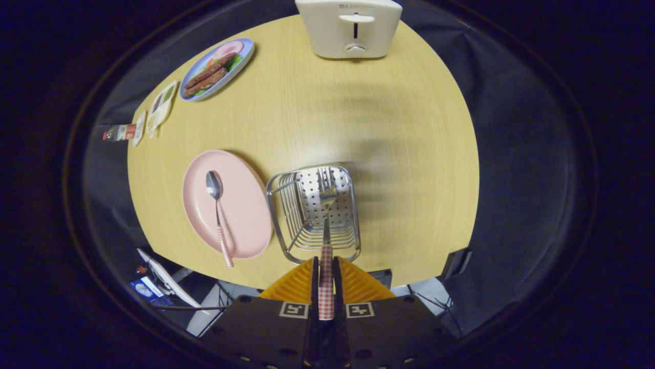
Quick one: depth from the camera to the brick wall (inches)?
Not found.
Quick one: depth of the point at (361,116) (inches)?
8.3
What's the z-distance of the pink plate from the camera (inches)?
9.2
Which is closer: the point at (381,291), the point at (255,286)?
point at (381,291)
